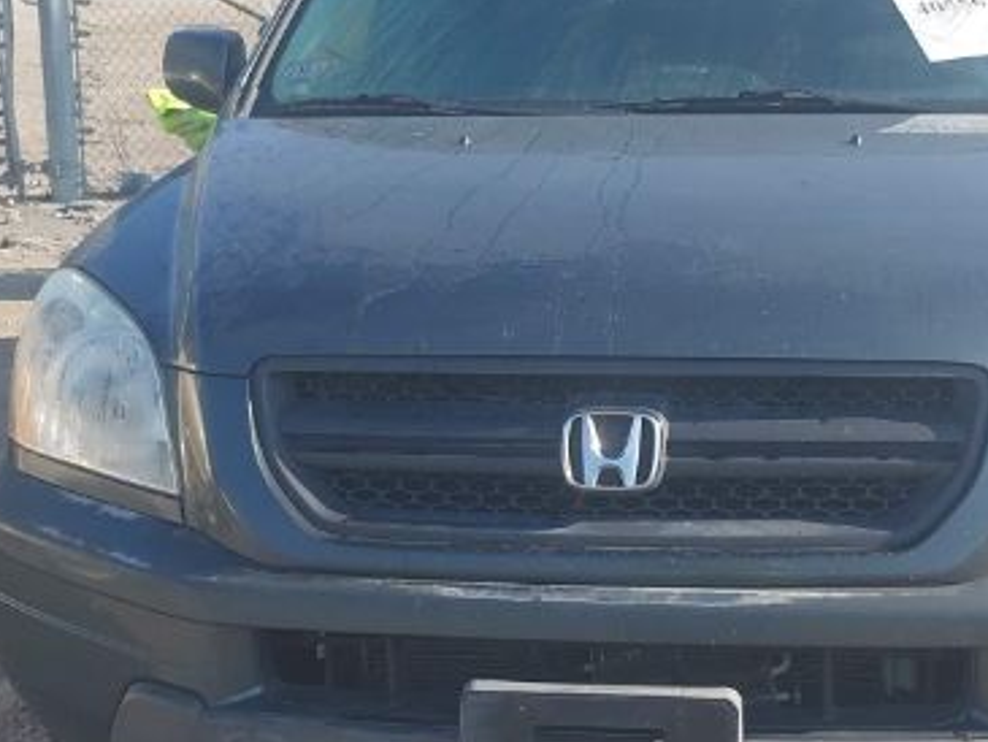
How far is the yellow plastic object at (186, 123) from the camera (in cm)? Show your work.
Edge pixels: (145, 97), (213, 132)
Real size ≈ 29.2 cm
Size in the image = √((213 - 145)² + (132 - 97)²) = 76 px
Focal length ≈ 1790 px
Distance from the camera = focal length · real size / size in the image = 1790 · 29.2 / 76 = 687.7 cm
